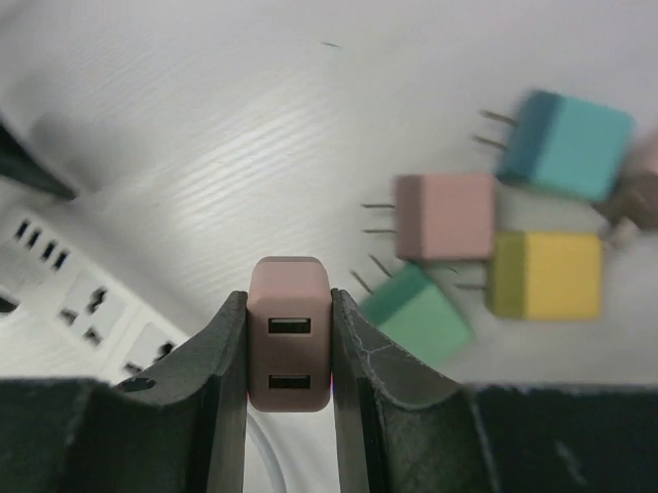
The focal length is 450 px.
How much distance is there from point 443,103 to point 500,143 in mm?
35

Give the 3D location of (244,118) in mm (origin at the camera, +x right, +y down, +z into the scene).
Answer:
(-49, -74, 253)

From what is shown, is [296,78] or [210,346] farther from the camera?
[296,78]

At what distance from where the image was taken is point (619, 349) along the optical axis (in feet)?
0.74

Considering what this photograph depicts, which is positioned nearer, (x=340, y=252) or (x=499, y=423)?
(x=499, y=423)

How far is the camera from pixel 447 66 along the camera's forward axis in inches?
9.31

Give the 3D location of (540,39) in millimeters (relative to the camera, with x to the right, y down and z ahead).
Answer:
(105, -104, 230)

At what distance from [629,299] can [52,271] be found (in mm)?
303

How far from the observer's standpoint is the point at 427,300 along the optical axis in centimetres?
21.4

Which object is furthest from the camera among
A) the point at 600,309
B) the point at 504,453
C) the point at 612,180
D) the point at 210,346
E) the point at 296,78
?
the point at 296,78

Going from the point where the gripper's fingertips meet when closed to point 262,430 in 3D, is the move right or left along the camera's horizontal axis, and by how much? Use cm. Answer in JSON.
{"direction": "left", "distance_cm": 2.6}

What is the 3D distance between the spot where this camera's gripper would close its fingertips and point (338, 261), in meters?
0.10

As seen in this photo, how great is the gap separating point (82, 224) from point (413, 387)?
26.3cm

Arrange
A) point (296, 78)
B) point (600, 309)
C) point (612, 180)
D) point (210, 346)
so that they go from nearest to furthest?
point (210, 346), point (612, 180), point (600, 309), point (296, 78)

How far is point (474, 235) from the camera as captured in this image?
0.21 metres

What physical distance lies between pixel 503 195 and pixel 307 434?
167mm

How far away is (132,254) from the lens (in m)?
0.27

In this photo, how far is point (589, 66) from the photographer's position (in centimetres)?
22.7

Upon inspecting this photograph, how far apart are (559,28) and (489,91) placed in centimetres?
4.4

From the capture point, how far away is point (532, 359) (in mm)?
233

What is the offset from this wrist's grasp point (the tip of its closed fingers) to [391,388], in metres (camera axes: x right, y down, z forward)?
(0.023, 0.005, -0.078)

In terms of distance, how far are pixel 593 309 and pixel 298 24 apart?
0.21 meters

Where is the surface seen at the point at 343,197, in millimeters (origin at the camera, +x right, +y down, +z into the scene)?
(8, -27, 246)

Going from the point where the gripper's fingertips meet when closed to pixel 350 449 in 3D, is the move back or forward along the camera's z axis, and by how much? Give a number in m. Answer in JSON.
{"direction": "back", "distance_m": 0.066}

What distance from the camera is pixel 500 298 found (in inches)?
8.24

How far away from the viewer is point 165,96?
0.26 meters

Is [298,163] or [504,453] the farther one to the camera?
[298,163]
